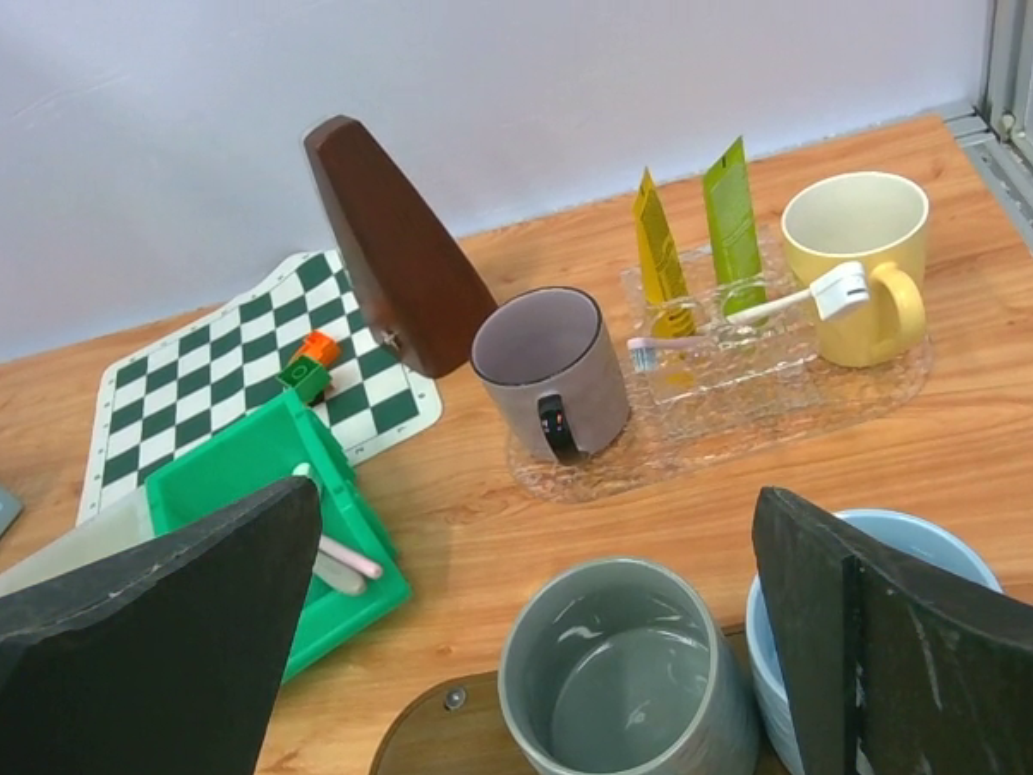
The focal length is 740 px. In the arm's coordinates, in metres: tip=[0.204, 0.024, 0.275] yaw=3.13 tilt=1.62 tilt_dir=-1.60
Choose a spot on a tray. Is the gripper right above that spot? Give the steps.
Tray: pixel (450, 772)
Spot straight below the gripper: (682, 750)
Gap right in the picture ≈ -0.130 m
Gap up in the picture ≈ 0.026 m (measured in the arm's xy plane; from this camera angle, the point appears below the landing spot)
Picture right, in the arm's axes = (cos(yaw), sin(yaw)) = (cos(3.13), sin(3.13)) = (-1.000, 0.012)
Picture up, in the arm's axes = (-sin(yaw), cos(yaw)) = (-0.012, -1.000)
Move = gap right × picture right + gap up × picture up = -0.130 × (-1.000, 0.012) + 0.026 × (-0.012, -1.000) = (0.130, -0.028) m
New position = tip + move = (0.204, 0.024) + (0.130, -0.028) = (0.334, -0.004) m
Distance to move = √(0.130² + (-0.028)²) = 0.133 m
Lined up (within 0.02 m)? 0.133 ≥ 0.02, so no
